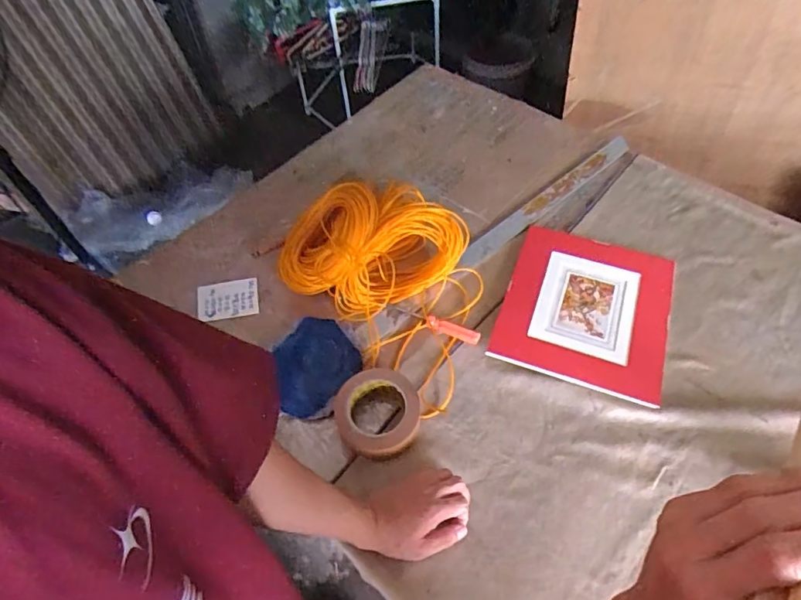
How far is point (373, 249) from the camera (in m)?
0.776
